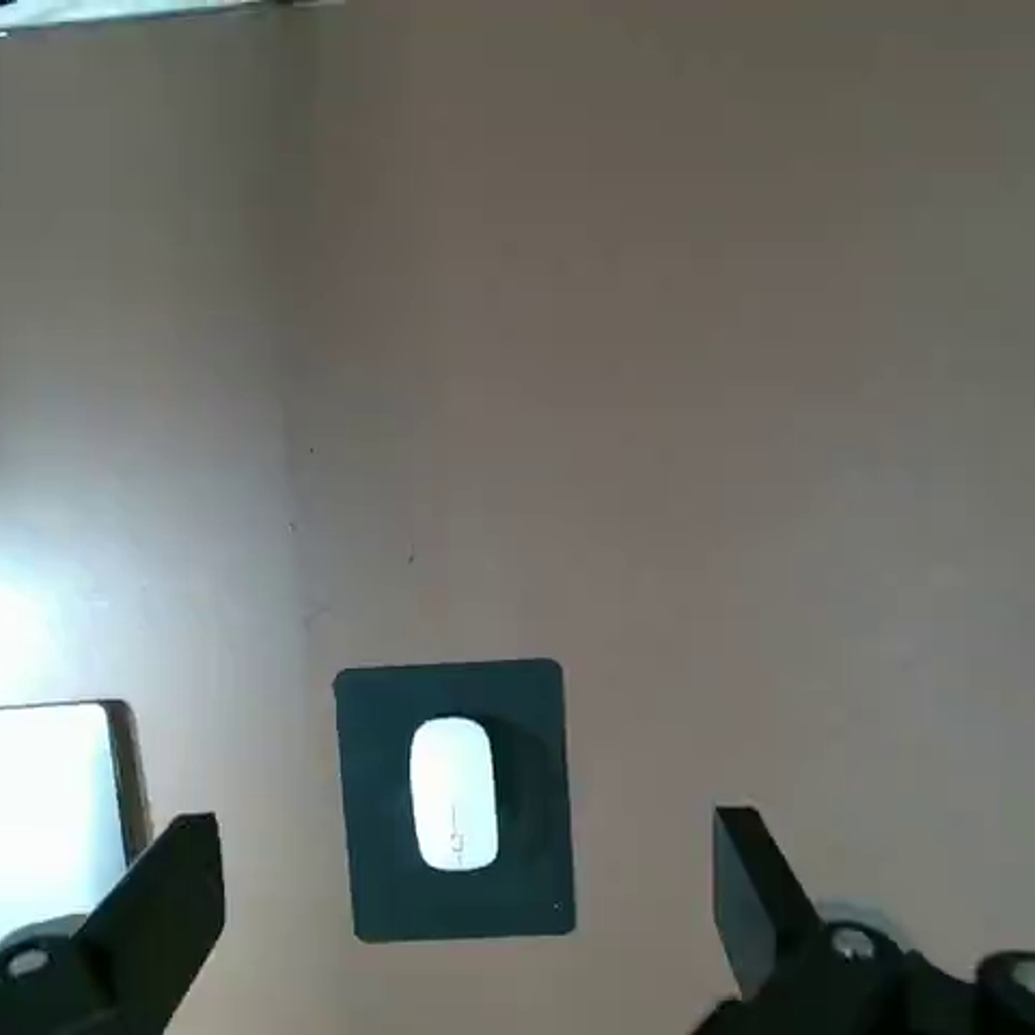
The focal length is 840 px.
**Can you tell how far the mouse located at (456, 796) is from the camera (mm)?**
580 millimeters

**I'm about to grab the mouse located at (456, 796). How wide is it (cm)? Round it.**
6 centimeters

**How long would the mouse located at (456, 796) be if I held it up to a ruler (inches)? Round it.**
4 inches

